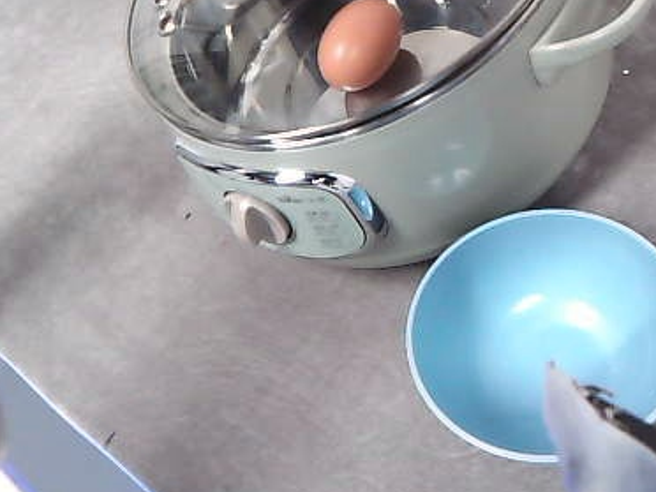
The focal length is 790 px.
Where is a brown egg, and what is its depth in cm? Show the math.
Pixel: (360, 41)
Edge pixels: (330, 83), (389, 4)
Size in the image = √((389 - 330)² + (83 - 4)²) = 99 px
Real size ≈ 5.5 cm
Depth = focal length × real size / size in the image = 790 × 5.5 / 99 = 43.9 cm
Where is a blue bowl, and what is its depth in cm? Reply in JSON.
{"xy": [568, 288], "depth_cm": 39.0}
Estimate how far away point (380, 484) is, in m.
0.400
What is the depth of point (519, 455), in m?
0.328
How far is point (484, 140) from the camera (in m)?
0.364
